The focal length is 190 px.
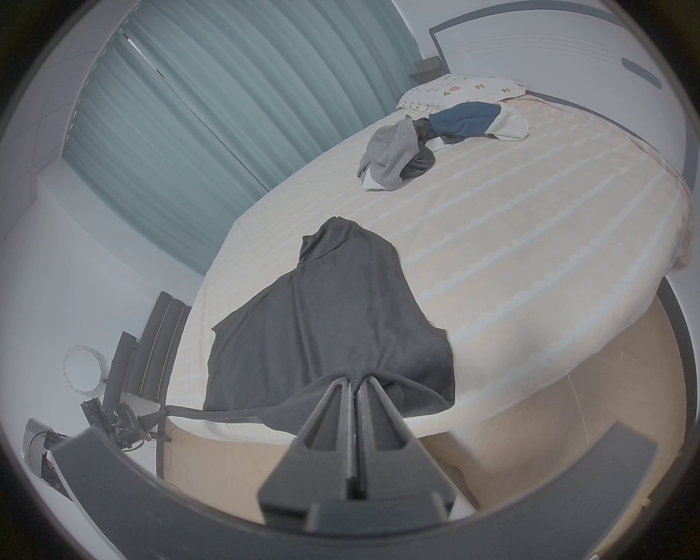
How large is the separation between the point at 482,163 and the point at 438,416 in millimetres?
518

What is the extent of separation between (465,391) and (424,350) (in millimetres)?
72

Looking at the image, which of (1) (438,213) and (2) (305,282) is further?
(2) (305,282)

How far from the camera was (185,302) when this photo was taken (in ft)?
6.23

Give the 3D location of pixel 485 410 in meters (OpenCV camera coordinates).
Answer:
(0.168, 0.162, 0.174)

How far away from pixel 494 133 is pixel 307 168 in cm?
106.8

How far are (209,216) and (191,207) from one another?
21.9 centimetres

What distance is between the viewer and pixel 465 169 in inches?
14.51

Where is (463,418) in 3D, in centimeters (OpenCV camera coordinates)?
(14.4, 17.5, 18.2)

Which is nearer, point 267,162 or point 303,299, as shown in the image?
point 303,299

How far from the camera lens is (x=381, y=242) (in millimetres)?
354

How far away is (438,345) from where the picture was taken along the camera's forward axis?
223 millimetres

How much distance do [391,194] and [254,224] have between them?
33.36 inches

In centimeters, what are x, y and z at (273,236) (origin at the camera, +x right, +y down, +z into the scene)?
(-30.5, -17.5, 71.5)

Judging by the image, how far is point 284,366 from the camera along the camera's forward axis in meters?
0.32

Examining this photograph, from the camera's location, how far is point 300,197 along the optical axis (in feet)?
2.65

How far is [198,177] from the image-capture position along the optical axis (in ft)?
4.35

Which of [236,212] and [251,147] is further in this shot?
[236,212]

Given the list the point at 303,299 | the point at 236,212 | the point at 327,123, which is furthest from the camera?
the point at 236,212

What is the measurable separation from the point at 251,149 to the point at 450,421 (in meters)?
1.90

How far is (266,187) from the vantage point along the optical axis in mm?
1528

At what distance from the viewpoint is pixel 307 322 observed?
1.164ft

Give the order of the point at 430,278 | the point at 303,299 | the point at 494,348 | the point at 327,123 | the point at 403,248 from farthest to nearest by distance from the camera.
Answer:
1. the point at 327,123
2. the point at 303,299
3. the point at 403,248
4. the point at 430,278
5. the point at 494,348
